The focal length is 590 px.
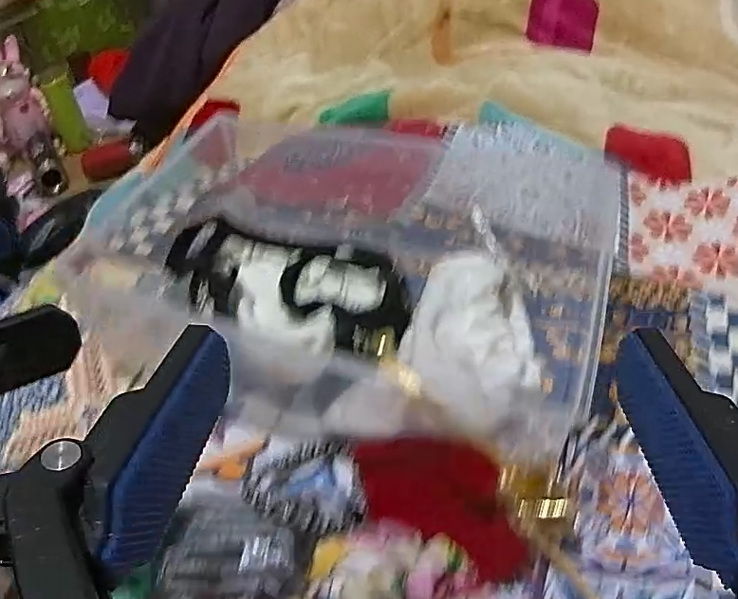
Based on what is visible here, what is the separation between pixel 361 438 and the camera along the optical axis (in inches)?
10.45

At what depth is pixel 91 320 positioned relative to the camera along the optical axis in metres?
0.294

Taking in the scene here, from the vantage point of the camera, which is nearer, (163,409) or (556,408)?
(163,409)

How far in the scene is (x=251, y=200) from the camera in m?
0.409

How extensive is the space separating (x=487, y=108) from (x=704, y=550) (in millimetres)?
491

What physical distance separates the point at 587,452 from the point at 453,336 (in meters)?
0.084

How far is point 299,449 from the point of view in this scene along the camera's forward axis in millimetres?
279

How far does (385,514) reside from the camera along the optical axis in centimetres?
23.5

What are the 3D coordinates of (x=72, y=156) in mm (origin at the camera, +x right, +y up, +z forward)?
(-601, 259, 1046)

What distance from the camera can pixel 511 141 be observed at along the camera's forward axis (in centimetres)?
47.1

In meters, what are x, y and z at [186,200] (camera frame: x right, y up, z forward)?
(-0.115, 0.059, 0.354)

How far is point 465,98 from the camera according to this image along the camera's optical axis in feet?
1.750

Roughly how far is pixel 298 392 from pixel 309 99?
0.526 metres

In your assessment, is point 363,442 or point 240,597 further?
point 363,442

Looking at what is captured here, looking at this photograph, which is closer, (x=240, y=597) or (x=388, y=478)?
(x=240, y=597)

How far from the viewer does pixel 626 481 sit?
24.1cm

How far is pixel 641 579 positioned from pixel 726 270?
10.42 inches

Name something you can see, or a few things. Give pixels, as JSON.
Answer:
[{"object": "clear plastic bin", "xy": [531, 167]}, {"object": "chain", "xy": [285, 517]}]
